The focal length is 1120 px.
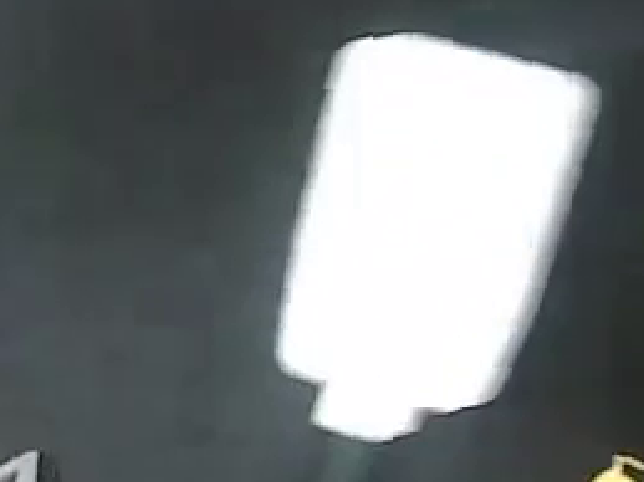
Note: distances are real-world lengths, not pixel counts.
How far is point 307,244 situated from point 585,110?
49mm

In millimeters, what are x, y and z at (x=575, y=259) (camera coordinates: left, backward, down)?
(-41, -194, 3)

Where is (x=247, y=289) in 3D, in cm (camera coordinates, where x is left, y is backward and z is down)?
(1.3, -20.2, 0.9)

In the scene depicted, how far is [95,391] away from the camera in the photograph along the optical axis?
206 millimetres

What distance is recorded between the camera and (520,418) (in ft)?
0.637

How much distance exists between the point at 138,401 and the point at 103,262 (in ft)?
0.088

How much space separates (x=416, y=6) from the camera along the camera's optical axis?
19.8 cm

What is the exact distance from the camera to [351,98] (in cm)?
19.7

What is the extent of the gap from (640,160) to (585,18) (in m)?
0.024

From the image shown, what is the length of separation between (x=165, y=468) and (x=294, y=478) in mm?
24

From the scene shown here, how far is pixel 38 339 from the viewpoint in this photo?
0.684 feet

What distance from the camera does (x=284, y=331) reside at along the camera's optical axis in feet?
0.658

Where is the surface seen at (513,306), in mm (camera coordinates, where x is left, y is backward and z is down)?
(-31, -194, 11)

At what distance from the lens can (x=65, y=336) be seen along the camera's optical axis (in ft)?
0.682

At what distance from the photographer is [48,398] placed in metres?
0.208

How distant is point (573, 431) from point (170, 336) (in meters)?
0.071

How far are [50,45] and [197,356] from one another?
0.065m

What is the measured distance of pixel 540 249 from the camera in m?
0.194
